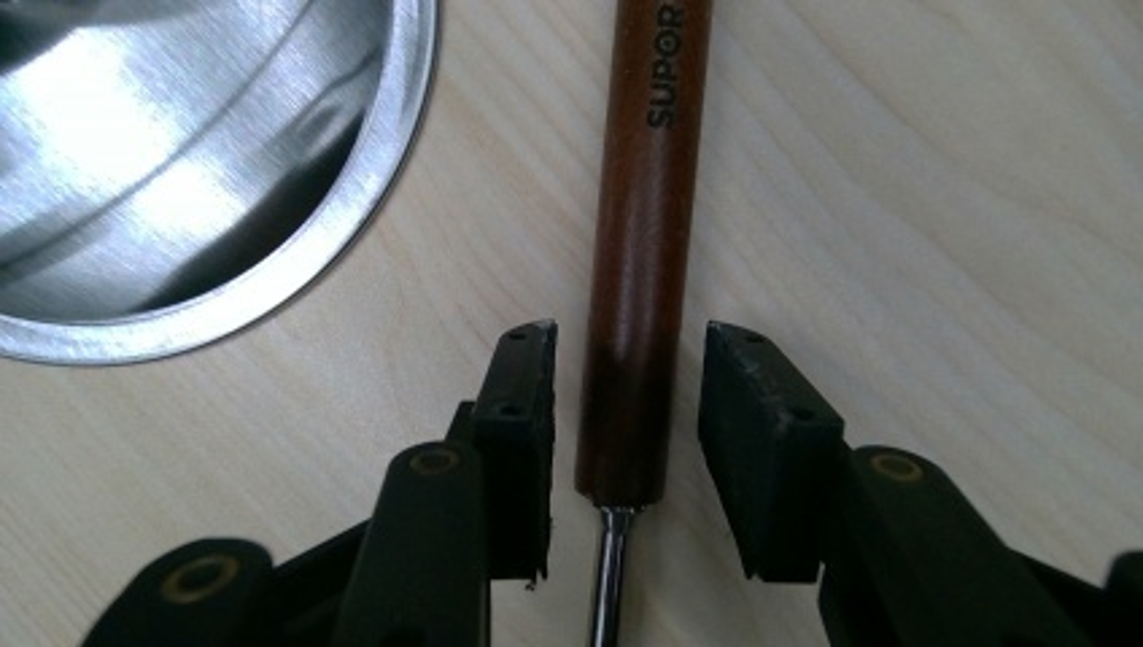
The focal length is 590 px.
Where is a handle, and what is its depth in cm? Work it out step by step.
Location: (645, 203)
Edge pixels: (596, 248), (685, 256)
Size in the image = sqrt((685 - 596)^2 + (256 - 248)^2) = 89 px
Physical size ≈ 1.4 cm
Distance from the camera = focal length * physical size / size in the image = 590 * 1.4 / 89 = 9.3 cm
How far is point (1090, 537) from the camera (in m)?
0.121
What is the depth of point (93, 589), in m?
0.126
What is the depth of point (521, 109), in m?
0.121
